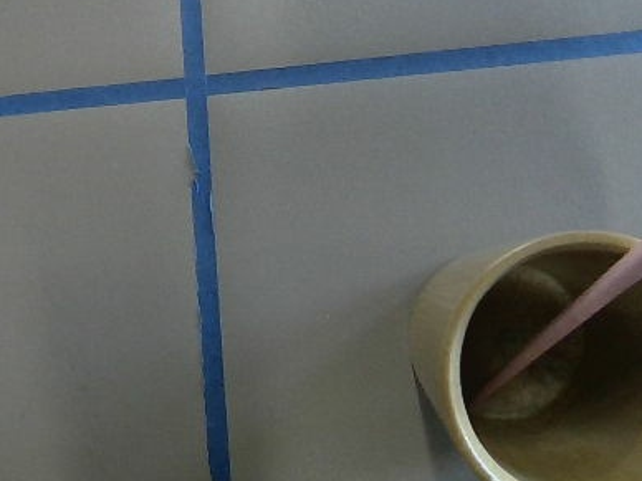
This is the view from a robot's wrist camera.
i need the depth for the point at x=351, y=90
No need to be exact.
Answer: about 36 cm
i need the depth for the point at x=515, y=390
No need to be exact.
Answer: about 34 cm
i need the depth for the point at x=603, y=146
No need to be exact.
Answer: about 35 cm
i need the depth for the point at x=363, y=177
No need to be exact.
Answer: about 36 cm
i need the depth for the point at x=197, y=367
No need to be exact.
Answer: about 36 cm
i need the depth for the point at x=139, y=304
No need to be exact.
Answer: about 36 cm
